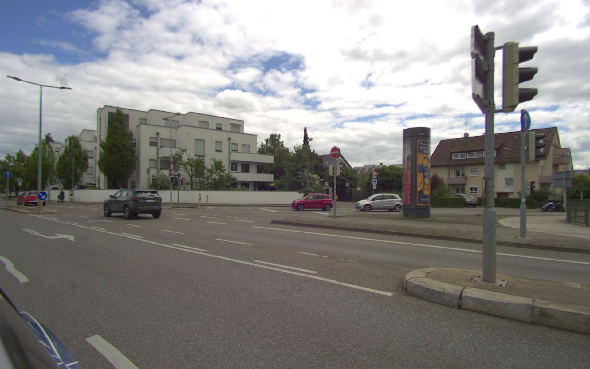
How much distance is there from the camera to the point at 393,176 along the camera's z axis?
38.2m

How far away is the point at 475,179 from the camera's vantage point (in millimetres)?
47040

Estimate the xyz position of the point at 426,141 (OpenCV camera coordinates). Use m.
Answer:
(7.30, -2.20, 16.44)

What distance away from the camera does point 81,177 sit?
179 ft

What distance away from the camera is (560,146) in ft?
148

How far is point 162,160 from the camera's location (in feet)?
136

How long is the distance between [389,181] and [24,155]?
69.9 metres

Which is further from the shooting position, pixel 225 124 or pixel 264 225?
pixel 225 124

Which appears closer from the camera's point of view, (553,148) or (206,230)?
(206,230)

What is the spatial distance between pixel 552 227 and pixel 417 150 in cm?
654

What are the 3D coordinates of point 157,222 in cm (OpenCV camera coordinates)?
(-655, 185, 1511)

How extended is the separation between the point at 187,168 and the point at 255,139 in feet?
38.8

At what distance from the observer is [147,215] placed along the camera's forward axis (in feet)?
51.1

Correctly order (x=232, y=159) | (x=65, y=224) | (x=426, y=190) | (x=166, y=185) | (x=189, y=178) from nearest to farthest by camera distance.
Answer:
1. (x=65, y=224)
2. (x=426, y=190)
3. (x=166, y=185)
4. (x=189, y=178)
5. (x=232, y=159)

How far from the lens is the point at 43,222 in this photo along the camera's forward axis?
1465 centimetres

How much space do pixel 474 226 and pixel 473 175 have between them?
131ft

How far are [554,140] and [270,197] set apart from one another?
40.6 meters

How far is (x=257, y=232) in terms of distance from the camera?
11.3 m

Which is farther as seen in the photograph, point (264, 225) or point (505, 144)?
point (505, 144)

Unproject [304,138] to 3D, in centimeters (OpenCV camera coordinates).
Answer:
(294, -912, 6469)

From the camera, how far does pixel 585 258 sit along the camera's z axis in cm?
704

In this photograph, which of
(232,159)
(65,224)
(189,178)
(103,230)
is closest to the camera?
(103,230)

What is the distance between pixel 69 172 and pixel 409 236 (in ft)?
176
